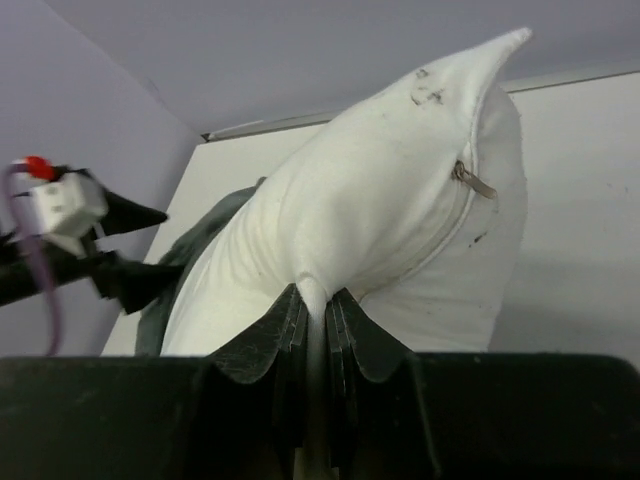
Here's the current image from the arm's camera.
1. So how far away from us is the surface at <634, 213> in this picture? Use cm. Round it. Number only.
42
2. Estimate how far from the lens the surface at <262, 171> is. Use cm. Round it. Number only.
79
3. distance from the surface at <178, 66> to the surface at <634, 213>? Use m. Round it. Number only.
0.78
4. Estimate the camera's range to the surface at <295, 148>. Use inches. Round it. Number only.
30
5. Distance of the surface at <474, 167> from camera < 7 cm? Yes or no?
no
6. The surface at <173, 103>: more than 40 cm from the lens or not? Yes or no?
yes
